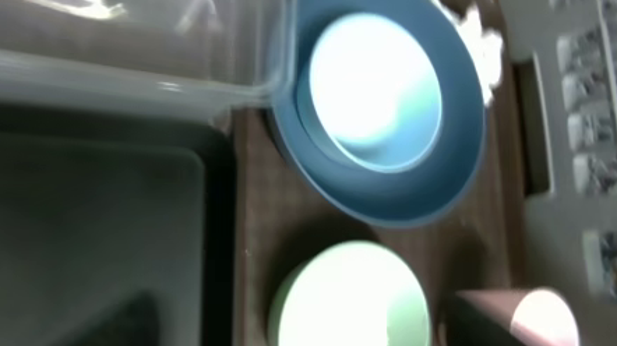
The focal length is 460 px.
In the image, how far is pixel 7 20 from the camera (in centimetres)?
26.9

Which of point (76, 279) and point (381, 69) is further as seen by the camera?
point (381, 69)

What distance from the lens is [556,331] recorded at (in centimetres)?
34.2

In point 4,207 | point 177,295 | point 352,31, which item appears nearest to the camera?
point 4,207

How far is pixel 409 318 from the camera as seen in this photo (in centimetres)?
34.9

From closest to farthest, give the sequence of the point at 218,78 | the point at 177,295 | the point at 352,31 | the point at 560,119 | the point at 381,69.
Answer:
the point at 177,295, the point at 218,78, the point at 352,31, the point at 381,69, the point at 560,119

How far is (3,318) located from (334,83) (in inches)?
10.84

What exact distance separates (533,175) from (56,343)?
0.44 metres

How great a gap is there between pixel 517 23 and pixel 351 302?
13.81 inches

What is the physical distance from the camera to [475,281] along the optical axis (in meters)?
0.42

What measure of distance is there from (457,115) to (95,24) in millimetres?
296

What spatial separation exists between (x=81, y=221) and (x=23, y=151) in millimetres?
54

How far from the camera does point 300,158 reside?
32.3 centimetres

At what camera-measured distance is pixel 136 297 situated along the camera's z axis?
28.4 centimetres

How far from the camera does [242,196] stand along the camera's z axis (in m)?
0.33

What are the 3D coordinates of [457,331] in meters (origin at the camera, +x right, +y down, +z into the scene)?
(0.029, 0.031, 0.091)

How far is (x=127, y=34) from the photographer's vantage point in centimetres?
30.1

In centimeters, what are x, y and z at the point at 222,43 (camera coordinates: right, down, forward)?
(-6.3, -9.5, 32.8)

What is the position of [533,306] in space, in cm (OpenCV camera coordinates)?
(16.3, 9.6, 33.4)

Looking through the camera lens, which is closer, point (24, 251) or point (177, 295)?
point (24, 251)

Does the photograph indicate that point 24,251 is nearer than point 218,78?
Yes

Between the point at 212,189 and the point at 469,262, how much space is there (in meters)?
0.25

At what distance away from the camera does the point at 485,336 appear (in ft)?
0.25
